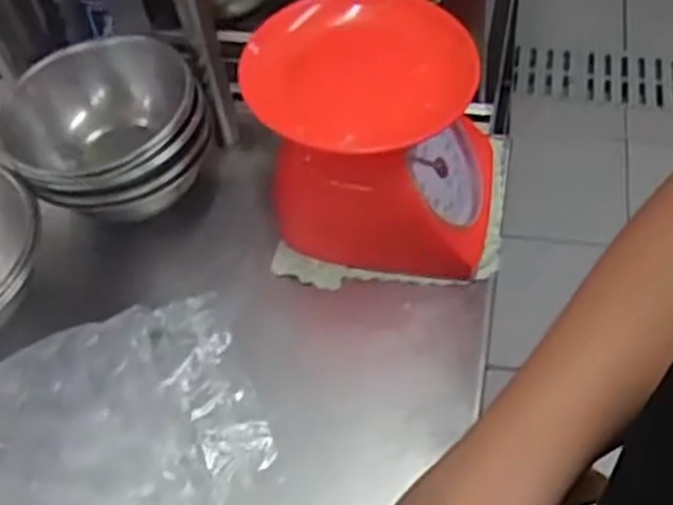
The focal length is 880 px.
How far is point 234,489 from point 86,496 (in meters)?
0.100

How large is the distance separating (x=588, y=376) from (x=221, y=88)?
51.9 cm

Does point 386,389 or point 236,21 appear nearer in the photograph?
point 386,389

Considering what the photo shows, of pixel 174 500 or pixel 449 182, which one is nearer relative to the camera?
pixel 174 500

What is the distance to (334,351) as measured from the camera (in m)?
0.688

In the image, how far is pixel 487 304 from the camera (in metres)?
0.706

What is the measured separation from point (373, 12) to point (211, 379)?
0.304m

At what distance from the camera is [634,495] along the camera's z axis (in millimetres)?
355

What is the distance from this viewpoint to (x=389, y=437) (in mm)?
642

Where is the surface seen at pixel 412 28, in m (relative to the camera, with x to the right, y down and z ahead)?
(0.057, -0.168, 0.656)

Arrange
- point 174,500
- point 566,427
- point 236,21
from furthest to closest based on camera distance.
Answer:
point 236,21 > point 174,500 > point 566,427

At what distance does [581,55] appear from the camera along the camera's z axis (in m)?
2.460

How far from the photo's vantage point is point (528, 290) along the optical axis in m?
1.793

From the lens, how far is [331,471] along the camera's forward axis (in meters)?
0.629

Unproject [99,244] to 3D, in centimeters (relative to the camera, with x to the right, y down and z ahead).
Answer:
(-20.2, -0.7, 78.6)

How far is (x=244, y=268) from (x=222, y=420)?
200 millimetres

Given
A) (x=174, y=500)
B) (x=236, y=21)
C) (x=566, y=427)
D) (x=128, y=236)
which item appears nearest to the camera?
(x=566, y=427)

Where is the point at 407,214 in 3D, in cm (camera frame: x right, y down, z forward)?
(5.7, -3.0, 70.0)

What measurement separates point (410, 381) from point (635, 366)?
289 millimetres

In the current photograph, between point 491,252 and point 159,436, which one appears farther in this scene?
point 491,252

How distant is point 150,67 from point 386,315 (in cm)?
30.5

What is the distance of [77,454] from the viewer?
2.114ft

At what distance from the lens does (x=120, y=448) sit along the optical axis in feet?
2.123
